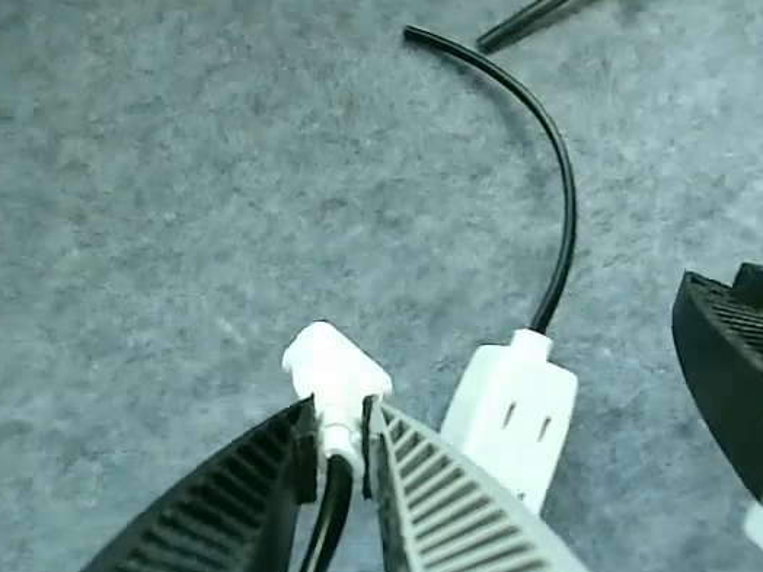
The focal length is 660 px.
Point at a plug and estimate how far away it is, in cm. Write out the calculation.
Pixel: (510, 412)
Edges: (455, 390), (565, 434)
Apparent size = √((565 - 455)² + (434 - 390)²) = 118 px
Real size ≈ 3.3 cm
Distance = focal length · real size / apparent size = 660 · 3.3 / 118 = 18.5 cm
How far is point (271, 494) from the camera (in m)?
0.104
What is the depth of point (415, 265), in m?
0.208
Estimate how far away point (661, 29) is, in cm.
21.7
